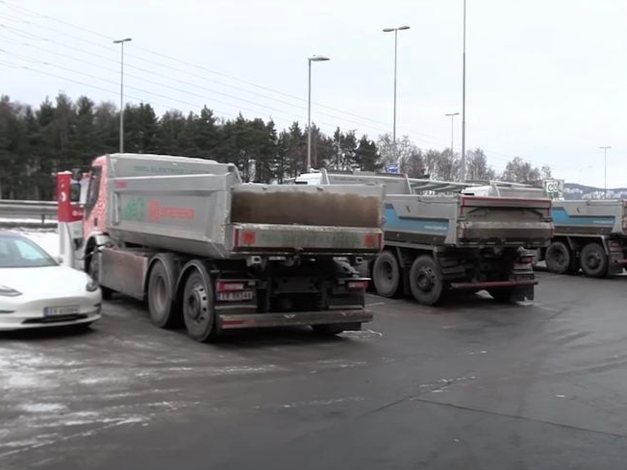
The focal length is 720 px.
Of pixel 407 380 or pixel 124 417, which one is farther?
pixel 407 380

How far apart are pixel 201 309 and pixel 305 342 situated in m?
1.52

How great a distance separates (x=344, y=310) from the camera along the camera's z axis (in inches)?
413

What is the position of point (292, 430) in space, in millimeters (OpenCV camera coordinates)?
(-164, 1580, 5903)

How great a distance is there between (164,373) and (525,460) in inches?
172

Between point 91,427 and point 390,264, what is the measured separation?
33.4 ft

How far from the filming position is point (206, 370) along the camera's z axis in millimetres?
8269

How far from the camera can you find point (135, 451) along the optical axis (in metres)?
5.38

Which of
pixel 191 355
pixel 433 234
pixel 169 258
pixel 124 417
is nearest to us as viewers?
pixel 124 417

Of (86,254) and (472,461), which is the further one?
(86,254)

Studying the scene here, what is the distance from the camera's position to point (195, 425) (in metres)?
6.07

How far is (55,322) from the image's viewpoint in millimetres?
9761

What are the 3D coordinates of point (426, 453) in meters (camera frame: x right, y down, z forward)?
(0.82, 1.59, 5.24)

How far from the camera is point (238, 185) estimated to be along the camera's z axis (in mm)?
9305

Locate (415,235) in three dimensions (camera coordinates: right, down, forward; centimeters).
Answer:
(210, 2, 1474)

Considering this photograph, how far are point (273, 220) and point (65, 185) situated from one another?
28.0 feet

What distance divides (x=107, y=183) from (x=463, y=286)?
703 cm

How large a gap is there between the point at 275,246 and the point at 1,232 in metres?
4.51

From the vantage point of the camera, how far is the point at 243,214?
9.39 metres

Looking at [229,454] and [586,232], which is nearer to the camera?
[229,454]

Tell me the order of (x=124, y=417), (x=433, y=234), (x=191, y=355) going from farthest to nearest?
(x=433, y=234), (x=191, y=355), (x=124, y=417)

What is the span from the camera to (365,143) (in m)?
59.0

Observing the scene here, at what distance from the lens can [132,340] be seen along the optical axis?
999 cm
